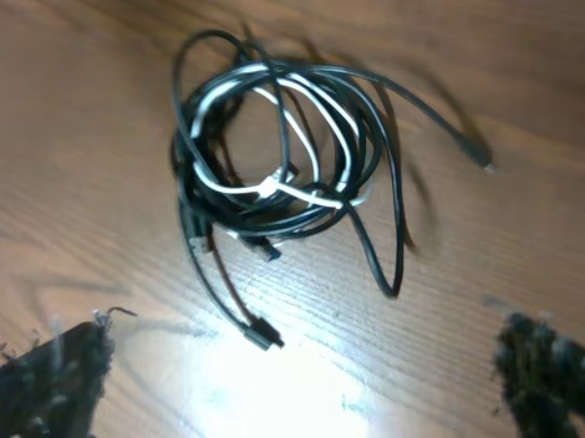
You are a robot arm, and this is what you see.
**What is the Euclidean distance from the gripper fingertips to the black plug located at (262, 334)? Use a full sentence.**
From the fingertips, the distance to the black plug located at (262, 334) comes to 195 millimeters.

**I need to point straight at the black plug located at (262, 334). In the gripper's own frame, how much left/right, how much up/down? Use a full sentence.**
To center the black plug located at (262, 334) on the tool axis, the gripper moves 22 millimeters left and 124 millimeters down.

